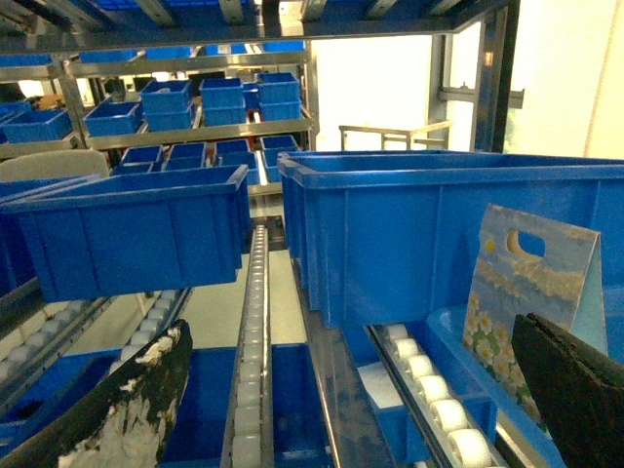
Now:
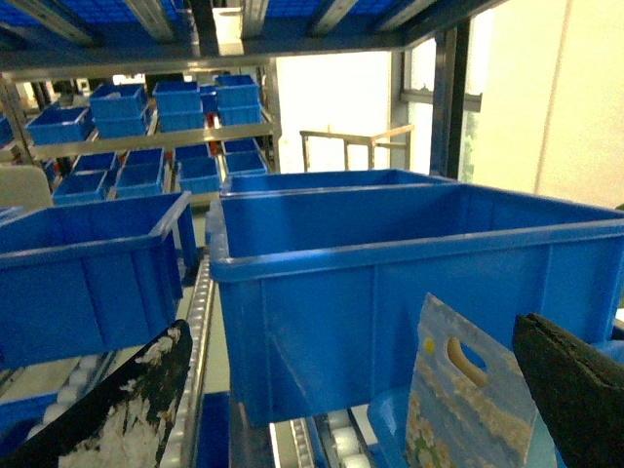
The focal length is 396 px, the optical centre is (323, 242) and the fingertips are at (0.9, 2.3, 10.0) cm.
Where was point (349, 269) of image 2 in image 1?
[419, 188]
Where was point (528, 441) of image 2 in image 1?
[581, 286]
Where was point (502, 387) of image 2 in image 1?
[559, 253]
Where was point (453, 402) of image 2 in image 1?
[512, 283]
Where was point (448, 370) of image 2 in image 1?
[508, 258]
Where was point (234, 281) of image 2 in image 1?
[322, 188]
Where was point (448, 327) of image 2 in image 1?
[509, 223]
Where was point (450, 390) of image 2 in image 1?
[510, 274]
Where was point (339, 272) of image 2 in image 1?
[410, 191]
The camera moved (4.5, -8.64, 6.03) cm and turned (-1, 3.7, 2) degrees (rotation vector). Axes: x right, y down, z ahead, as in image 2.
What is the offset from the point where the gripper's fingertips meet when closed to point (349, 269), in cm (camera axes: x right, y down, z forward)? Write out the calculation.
In image 1: (419, 188)
Lens distortion: small
Corrected for the turn = (419, 188) rotated by (1, -3.7, -2) degrees = (390, 179)
Disparity in y = 179 − 269 = -90 px
Pixels from centre = 179 − 242 = -63 px
Depth = (focal length × move down − pixels from centre × move ahead) / disparity = (396 × (-8.64) − (-63) × 6.03) / (-90) = (-3421.44 − (-379.89)) / (-90) = -3041.55 / (-90) = 33.8 cm
Right of the camera = (x − centre x) × depth / focal length = (349 − 323) × 33.8 / 396 = 2.2 cm
Down from the camera = (y − centre y) × depth / focal length = (269 − 242) × 33.8 / 396 = 2.3 cm
Offset = (right, down, depth) − fingertips = (2.2, 2.3, 33.8) − (0.9, 2.3, 10.0) = (1.3, 0.0, 23.8) cm
Between the fingers? no
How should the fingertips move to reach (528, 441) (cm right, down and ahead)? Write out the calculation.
In image 1: (581, 286)
Lens distortion: small
Corrected for the turn = (581, 286) rotated by (1, -3.7, -2) degrees = (547, 269)
Disparity in y = 269 − 441 = -172 px
Pixels from centre = 269 − 242 = 27 px
Depth = (focal length × move down − pixels from centre × move ahead) / disparity = (396 × (-8.64) − 27 × 6.03) / (-172) = (-3421.44 − 162.81) / (-172) = -3584.25 / (-172) = 20.8 cm
Right of the camera ≈ 10.9 cm
Down from the camera ≈ 10.6 cm
Offset = (right, down, depth) − fingertips = (10.9, 10.6, 20.8) − (0.9, 2.3, 10.0) = (10.0, 8.3, 10.8) cm
Between the fingers? no
